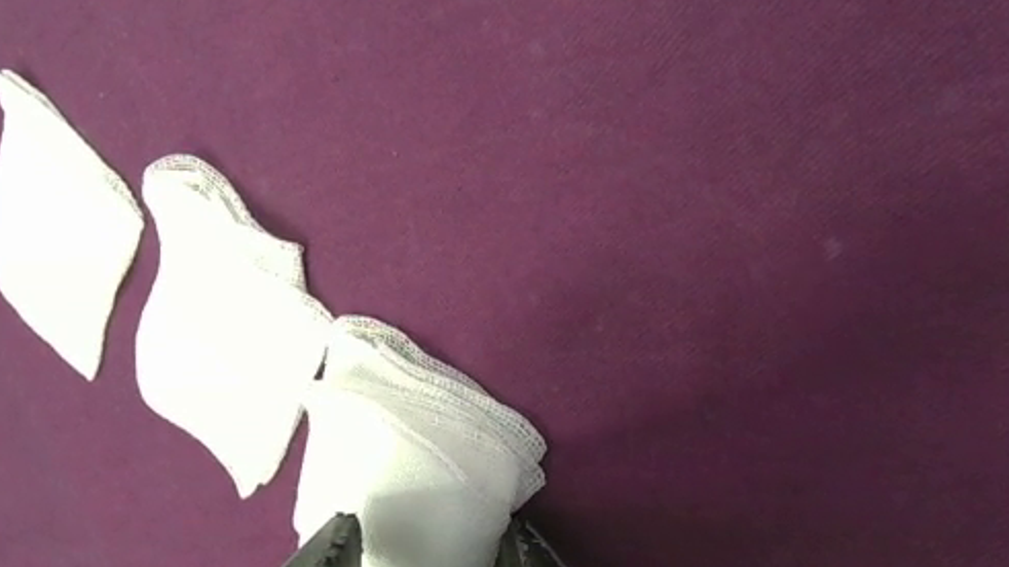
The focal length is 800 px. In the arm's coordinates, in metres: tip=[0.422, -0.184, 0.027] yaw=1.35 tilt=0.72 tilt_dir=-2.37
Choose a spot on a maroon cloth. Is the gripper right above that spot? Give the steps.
Maroon cloth: at (742, 181)
Spot straight below the gripper: (431, 527)
Offset right in the image: about 0.044 m
Offset up in the image: about 0.067 m
Image right, in the arm's axes = (cos(yaw), sin(yaw)) = (cos(1.35), sin(1.35)) = (0.219, 0.976)
Image up, in the arm's axes = (-sin(yaw), cos(yaw)) = (-0.976, 0.219)
Move = offset right * image right + offset up * image up = 0.044 * (0.219, 0.976) + 0.067 * (-0.976, 0.219) = (-0.056, 0.058) m
Target = tip + move = (0.422, -0.184) + (-0.056, 0.058) = (0.366, -0.126) m
Distance to move = sqrt((-0.056)^2 + 0.058^2) = 0.081 m
Lined up (within 0.02 m)? 0.081 >= 0.02, so no
